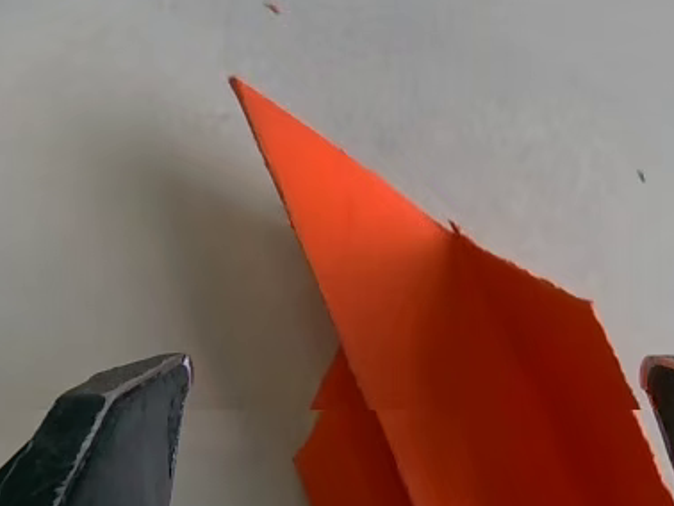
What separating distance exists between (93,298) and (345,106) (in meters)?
0.08

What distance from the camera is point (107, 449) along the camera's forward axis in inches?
2.85

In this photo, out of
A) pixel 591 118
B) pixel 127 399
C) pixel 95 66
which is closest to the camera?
pixel 127 399

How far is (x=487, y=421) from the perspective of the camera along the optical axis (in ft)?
0.43

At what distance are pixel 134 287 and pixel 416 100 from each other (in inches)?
3.74

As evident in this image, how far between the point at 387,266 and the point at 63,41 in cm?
9.3

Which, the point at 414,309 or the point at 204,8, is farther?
the point at 204,8

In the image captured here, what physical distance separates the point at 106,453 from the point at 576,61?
0.20 metres

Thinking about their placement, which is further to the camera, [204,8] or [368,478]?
[204,8]

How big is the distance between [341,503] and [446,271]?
4.9cm

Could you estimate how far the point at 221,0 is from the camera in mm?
187

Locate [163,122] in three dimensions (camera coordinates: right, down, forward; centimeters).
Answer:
(-3.9, -3.0, 16.3)

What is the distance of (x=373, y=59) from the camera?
0.20 m

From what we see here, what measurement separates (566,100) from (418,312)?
0.11m

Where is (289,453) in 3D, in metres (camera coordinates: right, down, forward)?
(-0.009, 0.037, 0.129)

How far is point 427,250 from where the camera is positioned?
0.14m

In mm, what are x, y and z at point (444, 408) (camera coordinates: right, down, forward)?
(20, 30, 131)

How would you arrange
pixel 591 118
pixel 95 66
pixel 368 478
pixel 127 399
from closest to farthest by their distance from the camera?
1. pixel 127 399
2. pixel 368 478
3. pixel 95 66
4. pixel 591 118

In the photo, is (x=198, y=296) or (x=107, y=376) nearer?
(x=107, y=376)

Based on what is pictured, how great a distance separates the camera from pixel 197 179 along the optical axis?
15.8 cm

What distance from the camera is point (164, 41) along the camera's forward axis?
0.573 feet

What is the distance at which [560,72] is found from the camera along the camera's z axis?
8.70 inches

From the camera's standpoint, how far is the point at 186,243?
0.15 m
